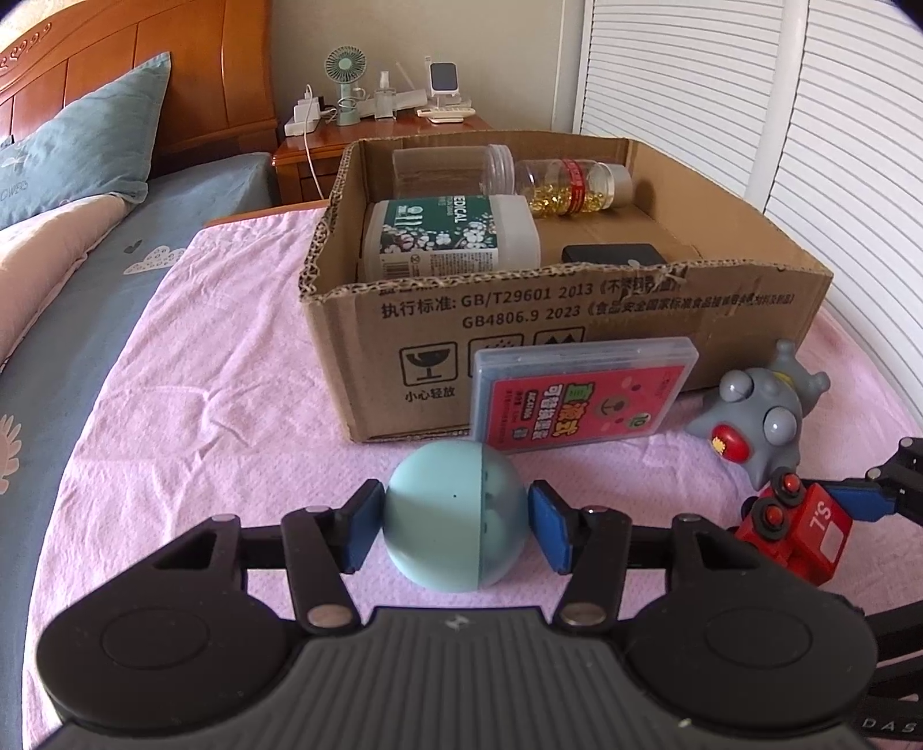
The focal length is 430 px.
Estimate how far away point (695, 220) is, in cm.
26.9
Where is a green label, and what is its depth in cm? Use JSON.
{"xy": [450, 237], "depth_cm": 19.2}
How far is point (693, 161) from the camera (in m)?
0.666
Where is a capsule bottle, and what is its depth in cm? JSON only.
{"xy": [571, 188], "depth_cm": 29.1}
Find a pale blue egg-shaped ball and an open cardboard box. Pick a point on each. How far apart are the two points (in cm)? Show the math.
Pale blue egg-shaped ball: at (456, 520), depth ≈ 12.8 cm
Open cardboard box: at (520, 323), depth ≈ 14.7 cm
Difference in the image plane ≈ 6.7 cm
Depth difference = 14.7 − 12.8 = 1.9 cm
Distance = √(difference in the image plane² + depth difference²) = √(6.7² + 1.9²) = 7.0 cm
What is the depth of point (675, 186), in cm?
28.3
